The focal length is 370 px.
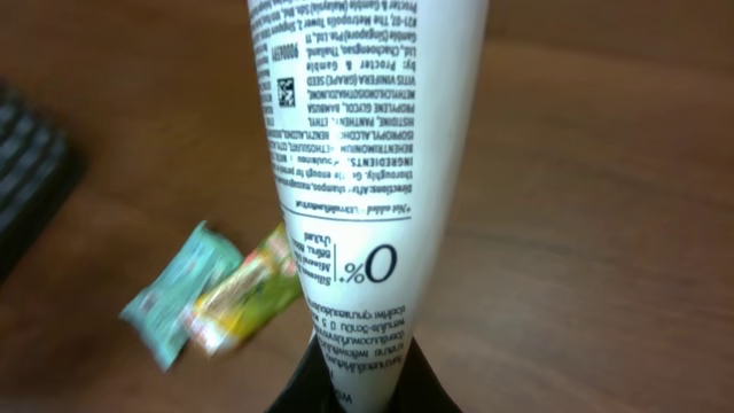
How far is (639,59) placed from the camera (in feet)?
1.428

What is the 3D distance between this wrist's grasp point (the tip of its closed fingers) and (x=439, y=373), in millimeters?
276

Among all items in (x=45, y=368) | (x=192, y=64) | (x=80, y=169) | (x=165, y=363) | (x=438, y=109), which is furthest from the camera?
(x=192, y=64)

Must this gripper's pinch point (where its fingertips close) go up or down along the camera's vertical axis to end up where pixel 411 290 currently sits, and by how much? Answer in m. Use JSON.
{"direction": "up", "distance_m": 0.020}

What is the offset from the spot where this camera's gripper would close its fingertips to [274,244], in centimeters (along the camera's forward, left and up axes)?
(25.1, 8.2, -0.3)

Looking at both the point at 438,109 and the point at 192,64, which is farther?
the point at 192,64

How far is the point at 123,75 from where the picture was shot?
581mm

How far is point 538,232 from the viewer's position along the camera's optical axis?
372 millimetres

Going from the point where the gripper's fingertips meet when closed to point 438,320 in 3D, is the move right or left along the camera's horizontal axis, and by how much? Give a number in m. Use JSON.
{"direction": "right", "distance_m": 0.072}

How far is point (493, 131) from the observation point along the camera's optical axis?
429mm

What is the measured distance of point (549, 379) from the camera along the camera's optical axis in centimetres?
31.8

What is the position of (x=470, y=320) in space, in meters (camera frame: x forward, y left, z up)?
(0.348, -0.101, -0.109)

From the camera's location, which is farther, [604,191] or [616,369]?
[604,191]

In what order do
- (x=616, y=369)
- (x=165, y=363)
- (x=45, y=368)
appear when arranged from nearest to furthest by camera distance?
(x=616, y=369)
(x=165, y=363)
(x=45, y=368)

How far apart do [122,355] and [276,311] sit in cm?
17.8

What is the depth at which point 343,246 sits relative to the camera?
59 millimetres

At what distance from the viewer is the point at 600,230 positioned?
0.363 metres

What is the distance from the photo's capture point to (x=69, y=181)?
0.489 meters

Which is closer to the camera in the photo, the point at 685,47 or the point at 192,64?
the point at 685,47

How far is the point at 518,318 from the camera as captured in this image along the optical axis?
34.2 cm

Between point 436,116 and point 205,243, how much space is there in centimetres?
38.7

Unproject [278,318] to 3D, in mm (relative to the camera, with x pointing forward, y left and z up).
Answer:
(379, 87, -116)

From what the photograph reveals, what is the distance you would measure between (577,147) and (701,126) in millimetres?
126

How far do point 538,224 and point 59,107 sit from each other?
0.703 meters

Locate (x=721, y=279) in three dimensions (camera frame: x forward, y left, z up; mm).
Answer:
(328, -319, -67)

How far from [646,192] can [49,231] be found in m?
0.700

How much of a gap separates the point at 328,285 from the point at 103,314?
46.8 cm
